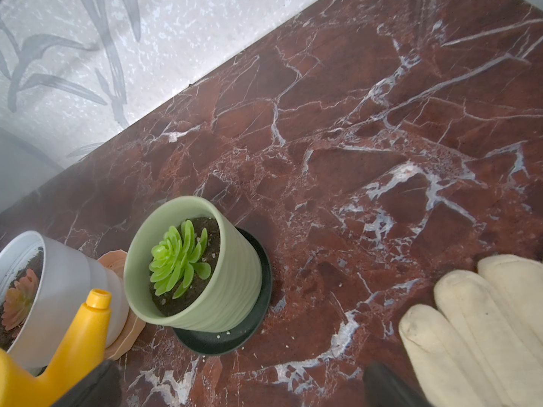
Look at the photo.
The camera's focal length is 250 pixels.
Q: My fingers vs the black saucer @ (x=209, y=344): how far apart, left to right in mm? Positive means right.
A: -33
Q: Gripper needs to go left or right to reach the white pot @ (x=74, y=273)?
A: left
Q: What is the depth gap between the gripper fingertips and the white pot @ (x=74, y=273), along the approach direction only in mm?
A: 145
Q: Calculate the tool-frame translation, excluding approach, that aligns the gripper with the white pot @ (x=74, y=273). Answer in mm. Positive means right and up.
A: -169, -67
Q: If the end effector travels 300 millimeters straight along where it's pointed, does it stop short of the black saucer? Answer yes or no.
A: no
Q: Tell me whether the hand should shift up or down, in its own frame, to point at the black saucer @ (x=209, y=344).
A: down
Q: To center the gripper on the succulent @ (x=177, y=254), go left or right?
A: left
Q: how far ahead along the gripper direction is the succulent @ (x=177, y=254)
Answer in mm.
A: 118
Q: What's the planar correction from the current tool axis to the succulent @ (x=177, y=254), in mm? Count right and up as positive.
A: -54, -28
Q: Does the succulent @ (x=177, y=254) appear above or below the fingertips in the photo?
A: above
